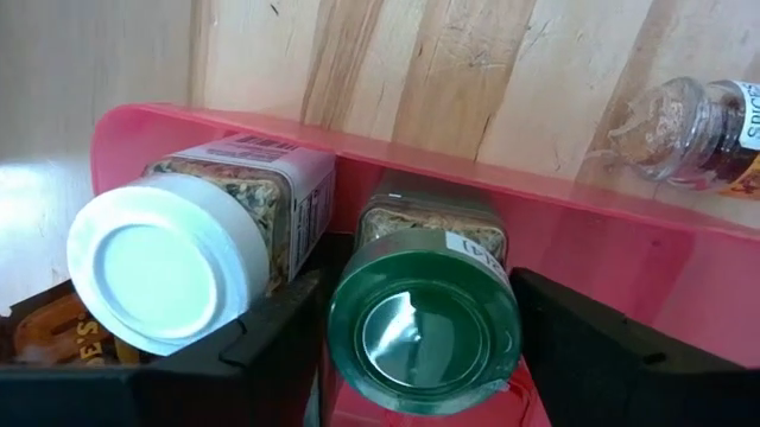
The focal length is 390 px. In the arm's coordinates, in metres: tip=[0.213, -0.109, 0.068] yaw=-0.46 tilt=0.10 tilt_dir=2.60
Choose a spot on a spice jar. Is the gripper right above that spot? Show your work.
Spice jar: at (684, 138)
Going straight down, the gripper lands at: (418, 284)
Gap right in the picture ≈ 0.090 m
Gap up in the picture ≈ 0.036 m
Picture right, in the arm's axes = (cos(yaw), sin(yaw)) = (cos(-0.46), sin(-0.46)) = (0.896, -0.444)
Picture up, in the arm's axes = (-sin(yaw), cos(yaw)) = (0.444, 0.896)
Move = gap right · picture right + gap up · picture up = 0.090 · (0.896, -0.444) + 0.036 · (0.444, 0.896) = (0.097, -0.008) m
Goal = tip + move = (0.213, -0.109) + (0.097, -0.008) = (0.310, -0.117) m
Distance to move = √(0.097² + (-0.008)²) = 0.097 m
Lined up (within 0.02 m)? 0.097 ≥ 0.02, so no
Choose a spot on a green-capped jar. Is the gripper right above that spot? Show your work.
Green-capped jar: at (425, 338)
Going straight down, the gripper lands at: (418, 284)
Gap right in the picture ≈ 0.001 m
Gap up in the picture ≈ 0.002 m
Picture right, in the arm's axes = (cos(yaw), sin(yaw)) = (cos(-0.46), sin(-0.46)) = (0.896, -0.444)
Picture up, in the arm's axes = (-sin(yaw), cos(yaw)) = (0.444, 0.896)
Move = gap right · picture right + gap up · picture up = 0.001 · (0.896, -0.444) + 0.002 · (0.444, 0.896) = (0.002, 0.001) m
Goal = tip + move = (0.213, -0.109) + (0.002, 0.001) = (0.215, -0.108) m
Distance to move = √(0.002² + 0.001²) = 0.002 m
Lined up (within 0.02 m)? 0.002 < 0.02, so yes
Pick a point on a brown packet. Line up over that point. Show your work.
Brown packet: at (54, 333)
Going straight down, the gripper lands at: (418, 284)
Gap right in the picture ≈ -0.098 m
Gap up in the picture ≈ -0.009 m
Picture right, in the arm's axes = (cos(yaw), sin(yaw)) = (cos(-0.46), sin(-0.46)) = (0.896, -0.444)
Picture up, in the arm's axes = (-sin(yaw), cos(yaw)) = (0.444, 0.896)
Move = gap right · picture right + gap up · picture up = -0.098 · (0.896, -0.444) + (-0.009) · (0.444, 0.896) = (-0.092, 0.035) m
Goal = tip + move = (0.213, -0.109) + (-0.092, 0.035) = (0.121, -0.074) m
Distance to move = √((-0.092)² + 0.035²) = 0.098 m
Lined up already (within 0.02 m)? 0.098 ≥ 0.02, so no
